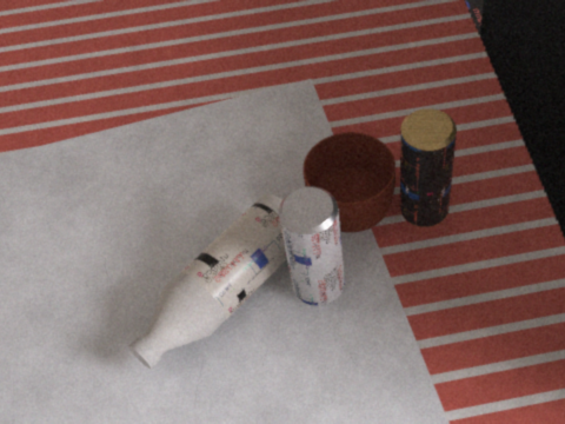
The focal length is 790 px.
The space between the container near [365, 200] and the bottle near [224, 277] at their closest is 29 millimetres.
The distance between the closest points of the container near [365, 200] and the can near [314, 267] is 37 millimetres.
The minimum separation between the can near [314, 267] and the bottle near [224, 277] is 8 millimetres.
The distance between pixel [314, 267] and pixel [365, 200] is 102 millimetres.
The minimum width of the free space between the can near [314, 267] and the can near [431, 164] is 93 millimetres.
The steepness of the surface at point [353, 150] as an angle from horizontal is 86°.
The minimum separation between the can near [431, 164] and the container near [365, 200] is 5 millimetres.
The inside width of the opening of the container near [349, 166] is 93 millimetres.
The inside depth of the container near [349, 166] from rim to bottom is 54 millimetres.
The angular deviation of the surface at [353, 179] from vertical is 90°.
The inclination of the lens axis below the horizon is 53°.
